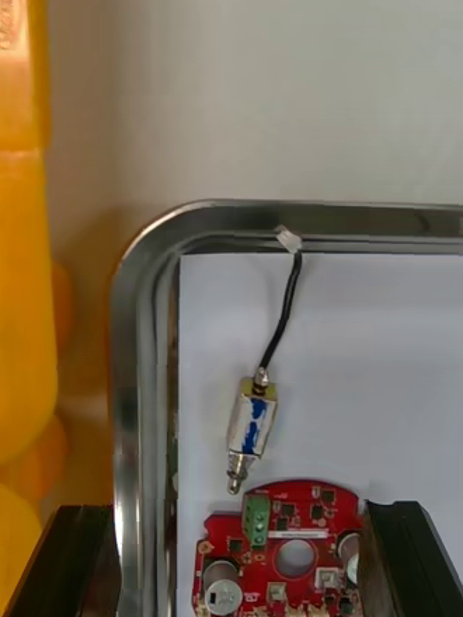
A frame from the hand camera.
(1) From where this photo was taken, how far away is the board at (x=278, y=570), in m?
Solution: 0.262
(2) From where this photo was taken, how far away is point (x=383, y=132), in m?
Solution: 0.213
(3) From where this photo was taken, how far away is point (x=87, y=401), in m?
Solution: 0.235
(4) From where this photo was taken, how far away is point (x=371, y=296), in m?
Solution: 0.233
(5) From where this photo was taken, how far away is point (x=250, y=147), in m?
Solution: 0.210
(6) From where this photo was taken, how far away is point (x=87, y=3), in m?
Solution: 0.188
